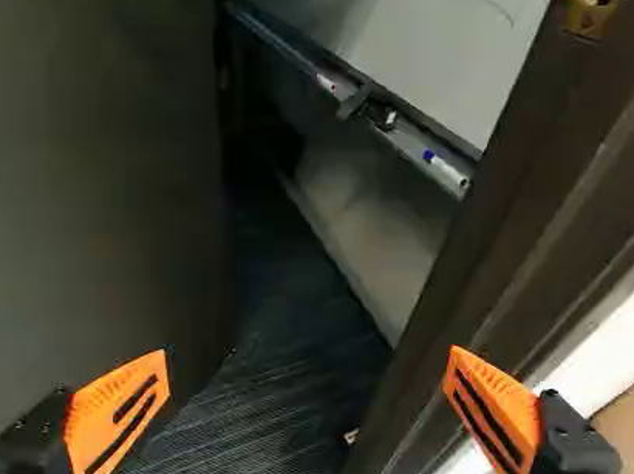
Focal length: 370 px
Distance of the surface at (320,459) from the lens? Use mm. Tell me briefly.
The depth of the surface at (320,459) is 938 mm.
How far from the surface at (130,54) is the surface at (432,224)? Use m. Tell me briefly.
Straight-line distance, the surface at (432,224) to the surface at (130,54): 0.822 m.
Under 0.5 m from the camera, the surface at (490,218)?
Yep
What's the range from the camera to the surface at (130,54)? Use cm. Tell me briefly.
The depth of the surface at (130,54) is 50.4 cm.
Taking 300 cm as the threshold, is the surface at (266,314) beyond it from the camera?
Nope
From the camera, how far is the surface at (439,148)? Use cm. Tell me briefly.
The surface at (439,148) appears at a camera distance of 79.8 cm.
